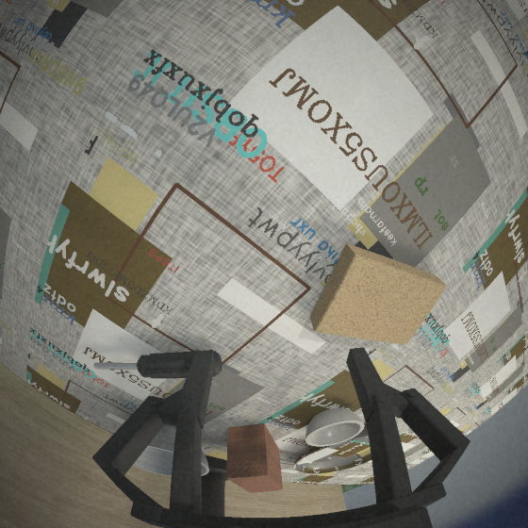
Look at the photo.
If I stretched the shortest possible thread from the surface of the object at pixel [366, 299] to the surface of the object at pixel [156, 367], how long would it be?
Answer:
6.9 cm
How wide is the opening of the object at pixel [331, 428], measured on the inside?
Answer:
5.7 cm
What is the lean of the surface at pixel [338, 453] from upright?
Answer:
90°
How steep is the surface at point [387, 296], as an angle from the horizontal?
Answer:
0°
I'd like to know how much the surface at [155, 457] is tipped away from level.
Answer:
59°
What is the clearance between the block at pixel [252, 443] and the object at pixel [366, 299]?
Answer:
15.4 cm
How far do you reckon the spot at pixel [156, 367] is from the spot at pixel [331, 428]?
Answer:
21.1 cm
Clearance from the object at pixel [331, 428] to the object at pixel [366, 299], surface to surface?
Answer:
10.2 cm
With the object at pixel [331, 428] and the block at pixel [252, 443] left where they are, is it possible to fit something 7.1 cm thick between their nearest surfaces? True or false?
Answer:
false
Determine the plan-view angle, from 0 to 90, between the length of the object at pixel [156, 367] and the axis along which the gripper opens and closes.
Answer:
7°
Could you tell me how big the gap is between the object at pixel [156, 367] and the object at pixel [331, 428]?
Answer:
12.5 cm
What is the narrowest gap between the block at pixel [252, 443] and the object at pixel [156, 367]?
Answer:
11.4 cm
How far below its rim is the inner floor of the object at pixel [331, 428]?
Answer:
1.7 cm
